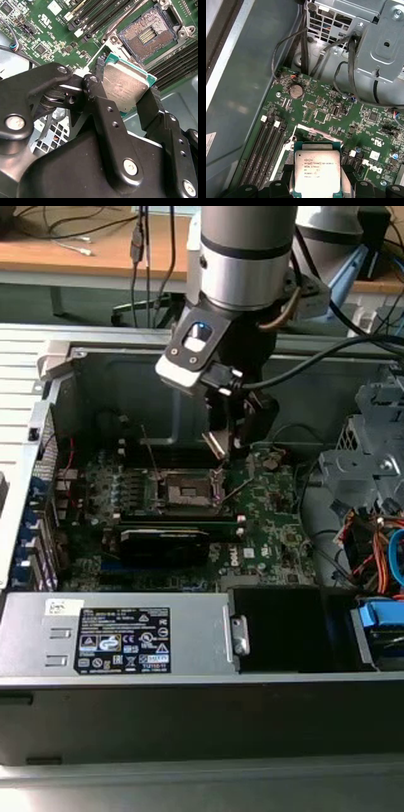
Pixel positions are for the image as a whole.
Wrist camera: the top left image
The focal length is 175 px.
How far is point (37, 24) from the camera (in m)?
0.215
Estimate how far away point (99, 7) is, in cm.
20.0
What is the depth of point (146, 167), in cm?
7.4
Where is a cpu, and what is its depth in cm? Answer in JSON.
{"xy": [123, 87], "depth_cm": 14.8}
